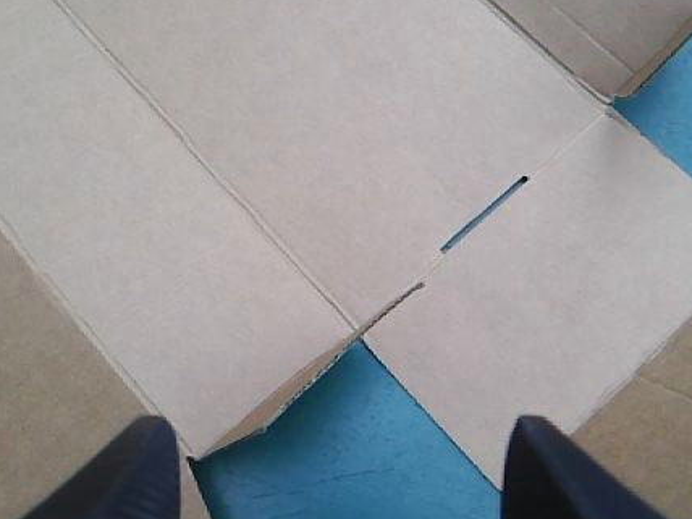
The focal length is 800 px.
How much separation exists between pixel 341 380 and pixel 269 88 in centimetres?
16.0

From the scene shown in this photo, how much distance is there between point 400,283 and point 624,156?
0.14 meters

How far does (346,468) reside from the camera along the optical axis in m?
0.37

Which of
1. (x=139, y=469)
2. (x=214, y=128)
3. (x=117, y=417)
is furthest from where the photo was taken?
(x=214, y=128)

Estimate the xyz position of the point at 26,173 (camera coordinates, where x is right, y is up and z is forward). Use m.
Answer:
(-0.157, 0.042, 0.390)

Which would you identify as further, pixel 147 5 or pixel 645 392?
pixel 147 5

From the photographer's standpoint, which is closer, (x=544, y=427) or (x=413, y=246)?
(x=544, y=427)

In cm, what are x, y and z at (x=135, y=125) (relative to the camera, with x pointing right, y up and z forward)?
(-10.9, 6.9, 41.1)

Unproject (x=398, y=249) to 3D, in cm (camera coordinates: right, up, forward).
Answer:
(2.6, 0.5, 39.9)

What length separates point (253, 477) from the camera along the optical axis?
0.36 meters

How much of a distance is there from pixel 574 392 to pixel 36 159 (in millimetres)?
285

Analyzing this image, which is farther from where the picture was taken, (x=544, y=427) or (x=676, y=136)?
(x=676, y=136)

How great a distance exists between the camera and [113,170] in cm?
40.0

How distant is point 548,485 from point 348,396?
0.921ft

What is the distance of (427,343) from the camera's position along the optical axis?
38.5 centimetres

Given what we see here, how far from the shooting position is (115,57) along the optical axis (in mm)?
426

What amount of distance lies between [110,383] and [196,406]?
0.04 meters

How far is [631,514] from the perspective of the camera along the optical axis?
0.298 ft

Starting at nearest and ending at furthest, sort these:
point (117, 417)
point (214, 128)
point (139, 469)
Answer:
point (139, 469), point (117, 417), point (214, 128)

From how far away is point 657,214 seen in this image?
410mm

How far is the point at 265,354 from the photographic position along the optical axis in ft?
1.24

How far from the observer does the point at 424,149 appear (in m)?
0.42

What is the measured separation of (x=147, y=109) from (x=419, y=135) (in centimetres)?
14.3
